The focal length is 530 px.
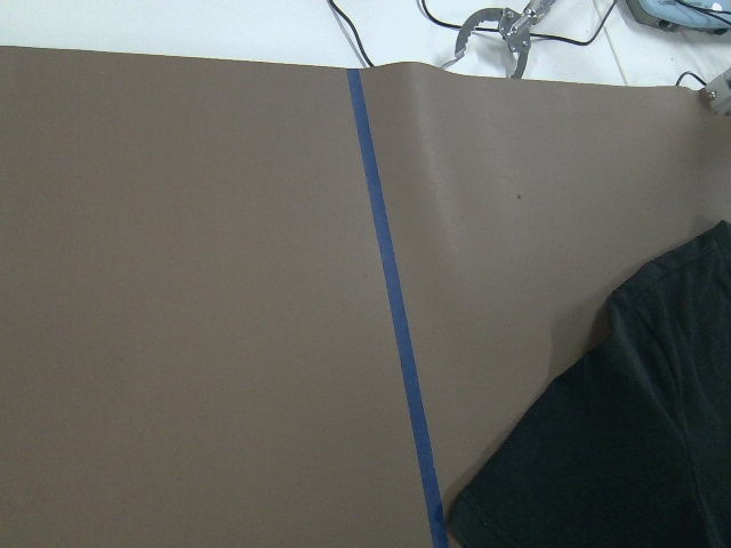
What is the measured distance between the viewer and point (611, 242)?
1.427 feet

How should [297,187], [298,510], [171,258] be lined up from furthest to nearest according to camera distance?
[297,187] → [171,258] → [298,510]

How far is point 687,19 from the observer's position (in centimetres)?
71.2

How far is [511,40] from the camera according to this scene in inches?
23.75

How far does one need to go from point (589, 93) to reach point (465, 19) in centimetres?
21.5

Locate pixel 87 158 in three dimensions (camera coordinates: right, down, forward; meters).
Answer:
(-0.176, -0.075, 0.335)

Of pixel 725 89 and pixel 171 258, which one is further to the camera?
pixel 725 89

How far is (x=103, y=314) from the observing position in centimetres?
30.5

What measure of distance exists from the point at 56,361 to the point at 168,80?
20.3 centimetres

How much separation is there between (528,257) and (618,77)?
1.336ft

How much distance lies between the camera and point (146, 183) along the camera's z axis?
340 mm

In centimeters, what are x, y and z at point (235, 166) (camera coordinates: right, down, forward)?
(-8.9, -7.6, 36.2)

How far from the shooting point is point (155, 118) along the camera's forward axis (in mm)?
358

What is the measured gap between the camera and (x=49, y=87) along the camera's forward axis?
0.344 m

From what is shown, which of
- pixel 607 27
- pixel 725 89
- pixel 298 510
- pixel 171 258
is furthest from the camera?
pixel 607 27

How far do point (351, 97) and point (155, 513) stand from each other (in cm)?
31.0

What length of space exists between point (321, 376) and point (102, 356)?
0.411 feet

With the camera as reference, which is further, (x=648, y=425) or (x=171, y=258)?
(x=648, y=425)

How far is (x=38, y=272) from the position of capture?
0.303 metres

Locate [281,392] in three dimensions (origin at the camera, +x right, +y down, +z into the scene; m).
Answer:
(-0.051, 0.069, 0.318)

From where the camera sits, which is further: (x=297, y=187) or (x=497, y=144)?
(x=497, y=144)

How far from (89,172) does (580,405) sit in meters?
0.359

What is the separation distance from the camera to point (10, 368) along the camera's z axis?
0.283 metres
